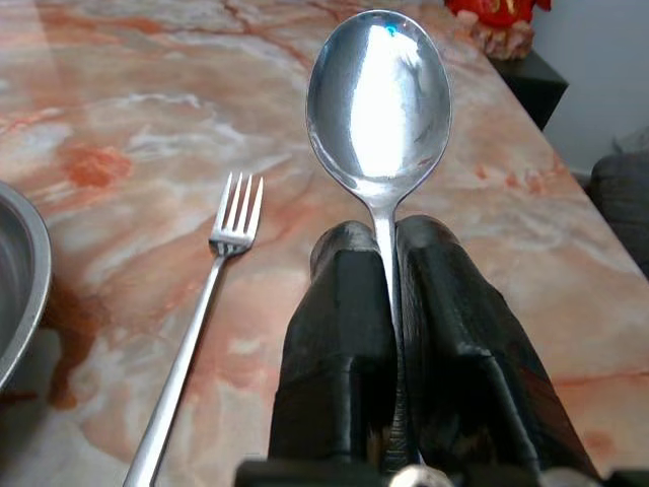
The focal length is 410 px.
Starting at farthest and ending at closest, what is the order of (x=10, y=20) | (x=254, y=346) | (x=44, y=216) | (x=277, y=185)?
(x=10, y=20) → (x=277, y=185) → (x=44, y=216) → (x=254, y=346)

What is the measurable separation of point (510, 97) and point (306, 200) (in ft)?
1.038

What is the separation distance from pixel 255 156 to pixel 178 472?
0.206 meters

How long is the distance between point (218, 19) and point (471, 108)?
32.7cm

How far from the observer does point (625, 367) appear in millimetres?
201

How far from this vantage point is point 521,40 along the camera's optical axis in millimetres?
1087

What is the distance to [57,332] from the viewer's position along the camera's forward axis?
17.2 cm

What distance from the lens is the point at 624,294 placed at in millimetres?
241

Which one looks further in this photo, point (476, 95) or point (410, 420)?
point (476, 95)

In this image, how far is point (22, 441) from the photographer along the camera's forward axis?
0.141 m

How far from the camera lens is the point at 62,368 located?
0.528ft

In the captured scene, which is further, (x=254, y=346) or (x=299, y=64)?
(x=299, y=64)

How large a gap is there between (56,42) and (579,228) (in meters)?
0.489

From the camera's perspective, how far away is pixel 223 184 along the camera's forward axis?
0.263 metres

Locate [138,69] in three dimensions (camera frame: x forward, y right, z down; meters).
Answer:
(0.374, -0.173, -0.156)

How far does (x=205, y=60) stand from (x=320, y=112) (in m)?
0.345

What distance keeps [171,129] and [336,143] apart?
0.751 feet

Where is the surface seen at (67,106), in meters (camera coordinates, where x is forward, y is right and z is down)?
(0.313, -0.199, -0.103)

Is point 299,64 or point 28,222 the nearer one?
point 28,222

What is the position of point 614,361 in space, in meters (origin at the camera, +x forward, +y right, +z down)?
(0.202, 0.143, 0.060)

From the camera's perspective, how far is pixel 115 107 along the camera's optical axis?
1.051ft

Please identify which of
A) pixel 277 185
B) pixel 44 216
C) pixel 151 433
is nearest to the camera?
pixel 151 433

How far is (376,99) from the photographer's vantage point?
117 millimetres
